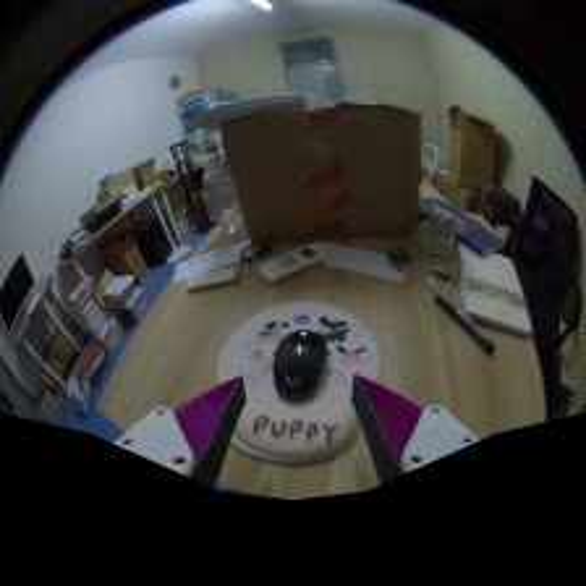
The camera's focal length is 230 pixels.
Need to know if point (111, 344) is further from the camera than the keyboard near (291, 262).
yes
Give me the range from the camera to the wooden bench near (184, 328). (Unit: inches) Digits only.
15.5
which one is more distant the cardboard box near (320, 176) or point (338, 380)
cardboard box near (320, 176)
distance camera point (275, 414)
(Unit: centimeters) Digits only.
24.0
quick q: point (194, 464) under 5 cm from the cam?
no
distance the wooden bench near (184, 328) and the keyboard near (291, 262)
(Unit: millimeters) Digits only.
248
